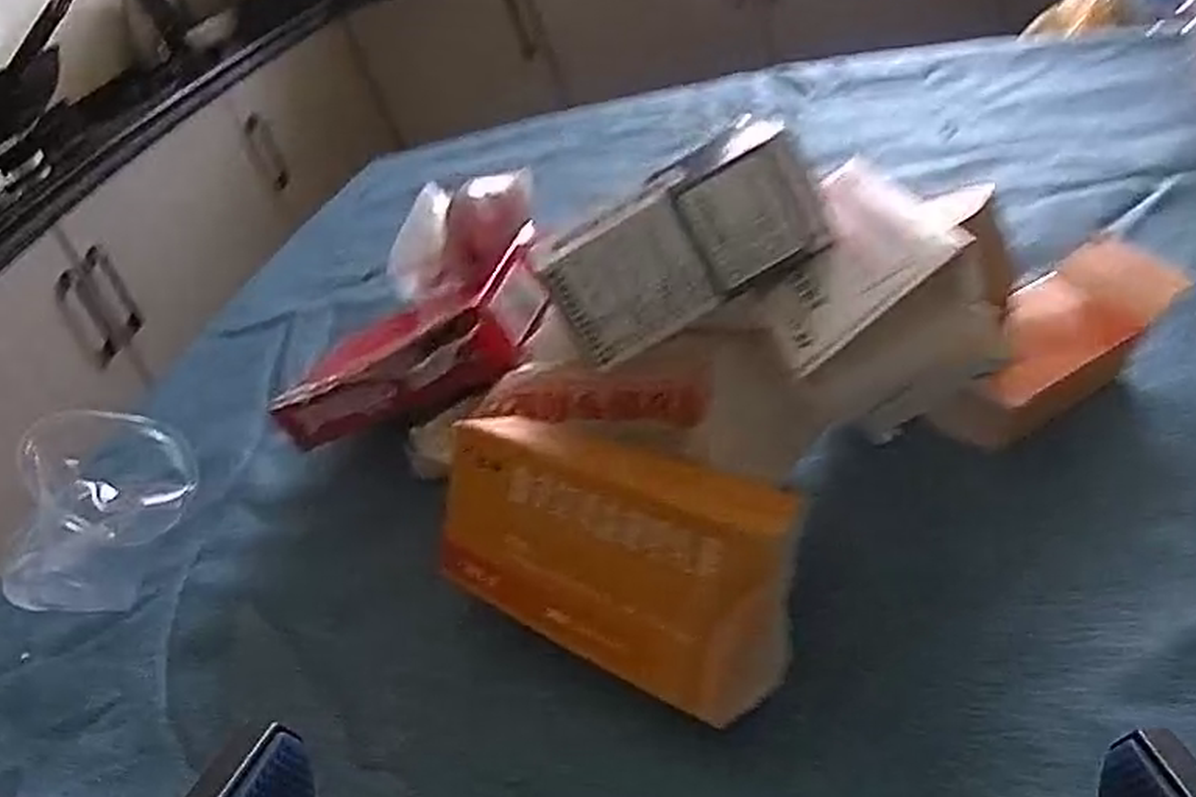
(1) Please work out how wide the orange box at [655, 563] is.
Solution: about 5 cm
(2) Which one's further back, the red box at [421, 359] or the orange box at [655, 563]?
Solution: the red box
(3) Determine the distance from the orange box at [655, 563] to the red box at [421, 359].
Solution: about 13 cm
